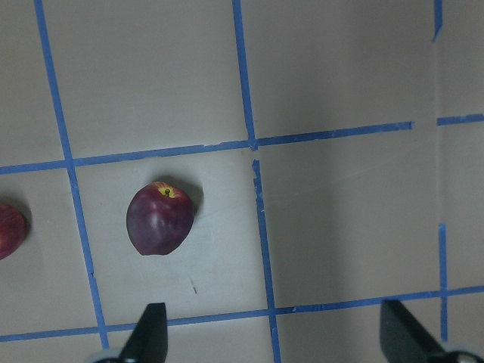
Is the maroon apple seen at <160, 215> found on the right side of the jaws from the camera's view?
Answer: no
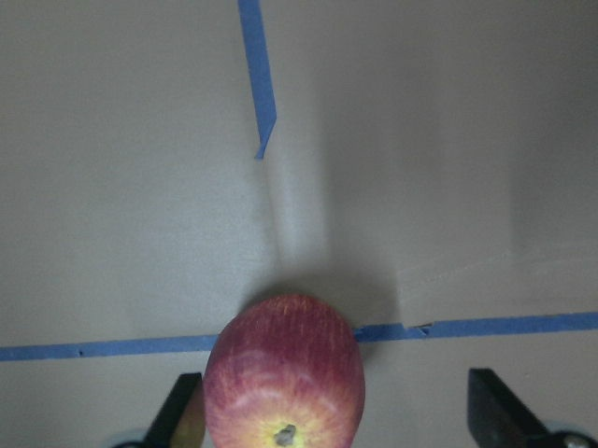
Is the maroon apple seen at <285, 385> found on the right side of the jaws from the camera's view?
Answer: no
